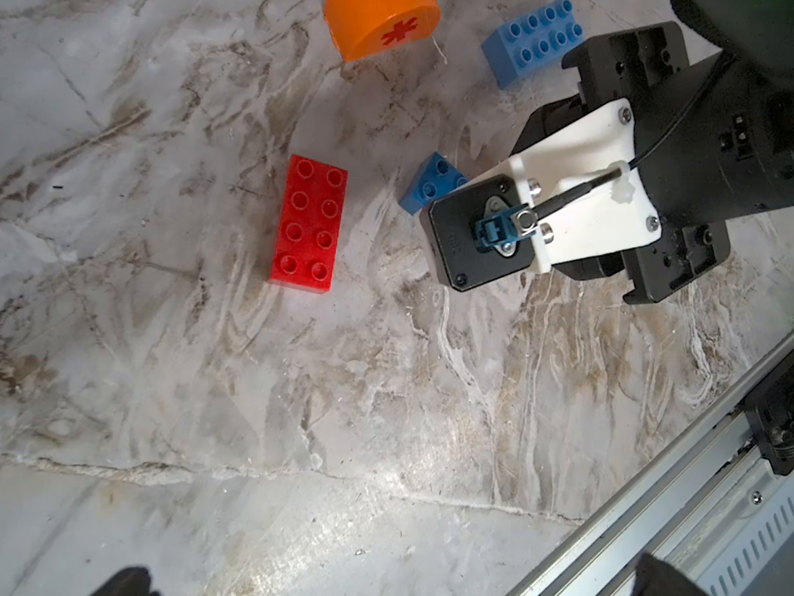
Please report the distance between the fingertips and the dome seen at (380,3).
27 cm.
